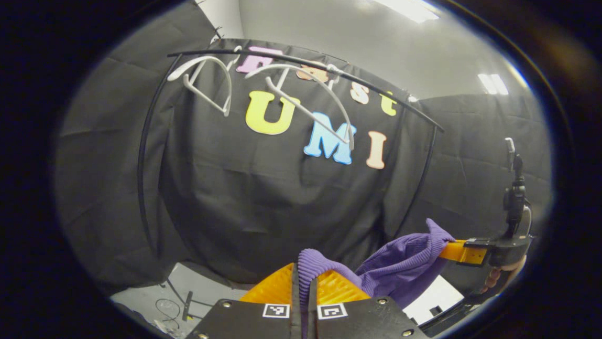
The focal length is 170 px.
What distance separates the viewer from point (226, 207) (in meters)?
0.88

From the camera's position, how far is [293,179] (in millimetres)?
940

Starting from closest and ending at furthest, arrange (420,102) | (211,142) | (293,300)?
(293,300)
(211,142)
(420,102)

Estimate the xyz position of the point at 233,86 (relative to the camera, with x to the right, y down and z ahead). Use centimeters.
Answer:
(-42.6, -60.4, 88.5)

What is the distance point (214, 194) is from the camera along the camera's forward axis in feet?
2.85

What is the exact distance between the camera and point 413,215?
0.99m

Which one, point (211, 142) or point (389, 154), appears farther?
point (389, 154)

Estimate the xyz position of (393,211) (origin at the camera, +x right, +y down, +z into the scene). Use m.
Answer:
(0.632, 0.319, 0.985)

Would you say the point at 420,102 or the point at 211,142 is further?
the point at 420,102

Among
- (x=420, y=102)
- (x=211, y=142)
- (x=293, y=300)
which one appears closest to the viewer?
(x=293, y=300)

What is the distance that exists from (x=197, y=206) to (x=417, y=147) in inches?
59.86

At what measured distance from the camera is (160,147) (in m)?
0.71

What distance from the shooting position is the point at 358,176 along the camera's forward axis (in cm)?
105.6

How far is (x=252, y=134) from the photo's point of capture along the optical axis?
2.915 feet

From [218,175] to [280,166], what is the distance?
0.36 meters

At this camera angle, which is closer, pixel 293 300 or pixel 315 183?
pixel 293 300

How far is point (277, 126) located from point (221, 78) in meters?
0.55

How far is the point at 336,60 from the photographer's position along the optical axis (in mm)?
997

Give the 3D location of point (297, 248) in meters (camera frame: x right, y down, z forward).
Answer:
(-0.023, 0.593, 0.998)

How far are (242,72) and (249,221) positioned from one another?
1.09 metres

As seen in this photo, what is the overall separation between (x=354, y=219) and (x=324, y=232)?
24.6 cm

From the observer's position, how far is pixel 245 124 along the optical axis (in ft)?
2.90

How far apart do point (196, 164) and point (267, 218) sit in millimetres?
556
